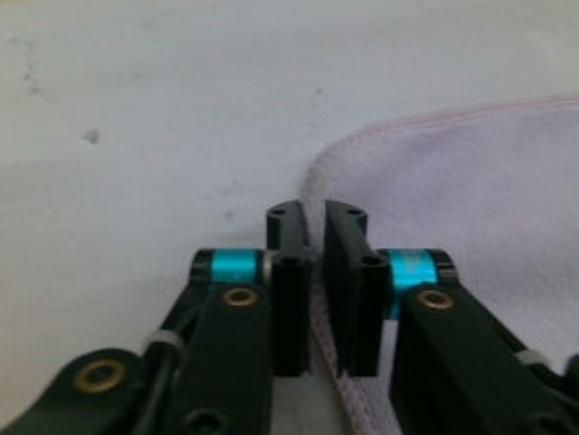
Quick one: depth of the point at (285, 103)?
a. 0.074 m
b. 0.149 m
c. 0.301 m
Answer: b. 0.149 m
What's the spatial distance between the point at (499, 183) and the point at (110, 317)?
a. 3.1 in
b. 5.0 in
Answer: b. 5.0 in
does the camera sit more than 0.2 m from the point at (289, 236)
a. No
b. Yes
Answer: a. No
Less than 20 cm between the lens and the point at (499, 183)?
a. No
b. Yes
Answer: b. Yes
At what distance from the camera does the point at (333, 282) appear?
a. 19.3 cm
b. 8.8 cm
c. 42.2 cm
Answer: b. 8.8 cm
